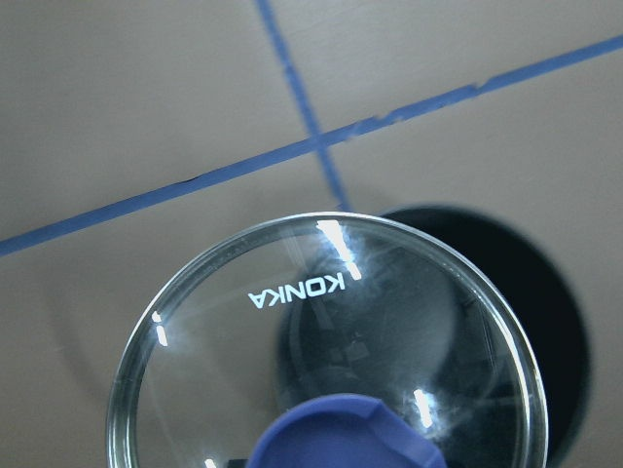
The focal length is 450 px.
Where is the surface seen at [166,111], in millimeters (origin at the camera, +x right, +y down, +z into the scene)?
(-103, -89, 322)

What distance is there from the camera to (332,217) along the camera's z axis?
0.213m

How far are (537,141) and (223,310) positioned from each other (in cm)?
26.9

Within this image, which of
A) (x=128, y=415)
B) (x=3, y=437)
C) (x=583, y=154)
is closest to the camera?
(x=128, y=415)

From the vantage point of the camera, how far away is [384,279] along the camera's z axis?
0.705 ft

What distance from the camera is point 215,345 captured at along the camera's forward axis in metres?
0.211

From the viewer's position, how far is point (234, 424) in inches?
8.20

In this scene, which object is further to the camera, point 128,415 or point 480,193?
point 480,193

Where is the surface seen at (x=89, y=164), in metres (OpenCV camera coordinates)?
(-0.156, -0.051, 0.316)

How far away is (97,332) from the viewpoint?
311 mm

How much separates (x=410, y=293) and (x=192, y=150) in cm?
19.1

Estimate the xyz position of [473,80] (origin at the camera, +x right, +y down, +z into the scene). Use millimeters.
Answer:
(121, -117, 339)

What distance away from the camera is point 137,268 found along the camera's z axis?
1.034 feet

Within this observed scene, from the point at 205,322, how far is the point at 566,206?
11.02 inches

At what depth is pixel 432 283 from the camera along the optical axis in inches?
8.48

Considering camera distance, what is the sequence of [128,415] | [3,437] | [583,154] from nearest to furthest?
1. [128,415]
2. [3,437]
3. [583,154]

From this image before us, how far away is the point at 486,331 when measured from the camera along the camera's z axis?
21.2cm

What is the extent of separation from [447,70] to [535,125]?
7.9cm

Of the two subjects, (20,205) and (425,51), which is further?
(425,51)

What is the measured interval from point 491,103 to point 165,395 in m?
0.296

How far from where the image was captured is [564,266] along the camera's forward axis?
13.28 inches

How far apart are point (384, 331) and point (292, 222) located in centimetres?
6.8
